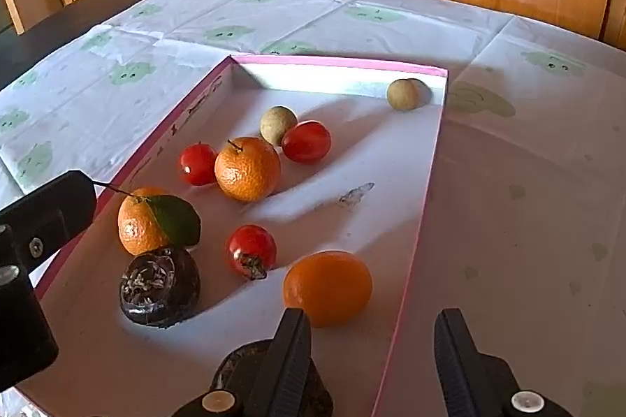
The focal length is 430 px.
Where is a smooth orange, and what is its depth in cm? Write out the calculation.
Pixel: (328, 283)
Endpoints: (283, 289), (372, 289)
Apparent size = 372 - 283 = 89 px
Actual size ≈ 3.9 cm
Depth = focal length × actual size / apparent size = 430 × 3.9 / 89 = 18.8 cm
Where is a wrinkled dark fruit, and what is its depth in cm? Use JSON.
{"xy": [161, 283], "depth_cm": 18.6}
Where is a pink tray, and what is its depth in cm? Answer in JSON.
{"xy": [359, 201], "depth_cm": 25.4}
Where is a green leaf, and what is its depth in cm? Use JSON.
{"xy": [177, 217], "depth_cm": 21.3}
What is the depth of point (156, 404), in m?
0.168
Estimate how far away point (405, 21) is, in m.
0.436
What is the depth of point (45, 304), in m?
0.180
